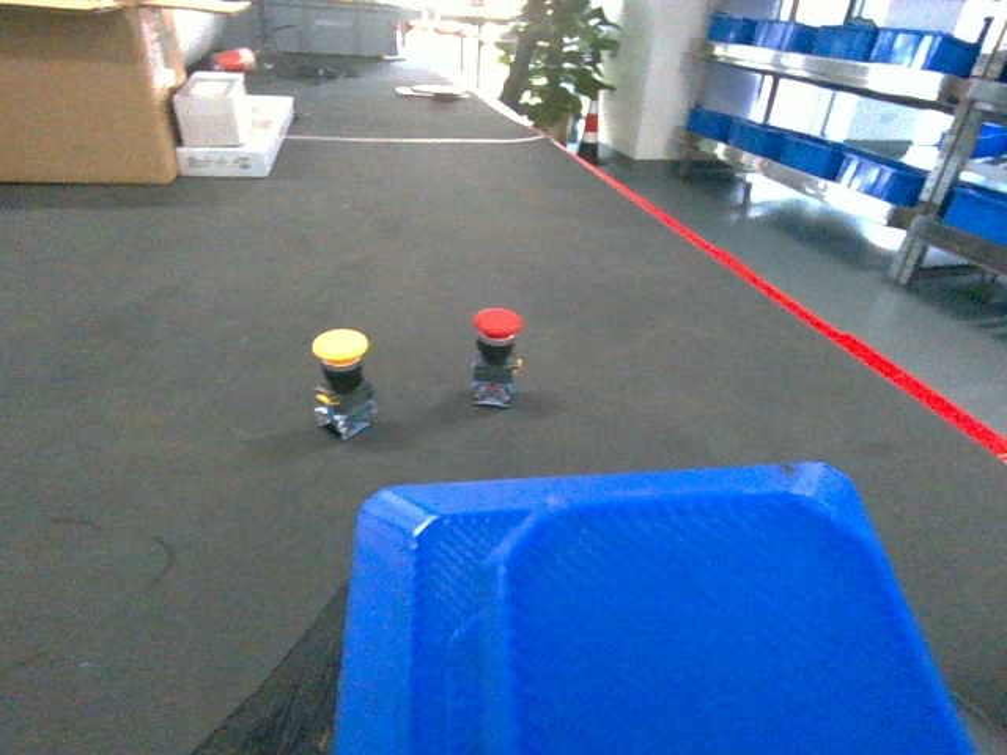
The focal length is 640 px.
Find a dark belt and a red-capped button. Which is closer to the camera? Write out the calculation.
Dark belt: pixel (191, 474), depth ≈ 45.8 cm
Red-capped button: pixel (499, 354), depth ≈ 52.6 cm
Compare the depths: 45.8 < 52.6
Closer: dark belt
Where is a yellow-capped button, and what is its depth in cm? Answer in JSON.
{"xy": [342, 379], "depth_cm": 47.5}
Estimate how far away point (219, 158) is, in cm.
106.1
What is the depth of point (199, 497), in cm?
43.9
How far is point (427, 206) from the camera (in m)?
1.030
